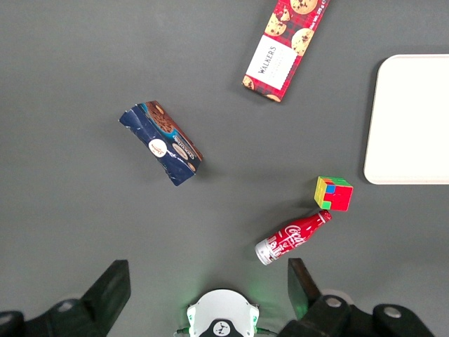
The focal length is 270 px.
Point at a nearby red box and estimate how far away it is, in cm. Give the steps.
Position in the image: (283, 47)
Endpoints: (264, 32), (304, 51)
Apparent size = √((304 - 264)² + (51 - 32)²) = 44 px
Real size ≈ 7.4 cm
Distance from the camera = focal length × real size / apparent size = 270 × 7.4 / 44 = 45.4 cm
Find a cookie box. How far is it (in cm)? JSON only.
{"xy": [163, 142], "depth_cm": 41.8}
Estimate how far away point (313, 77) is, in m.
0.499
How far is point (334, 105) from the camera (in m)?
0.515
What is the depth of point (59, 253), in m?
0.613
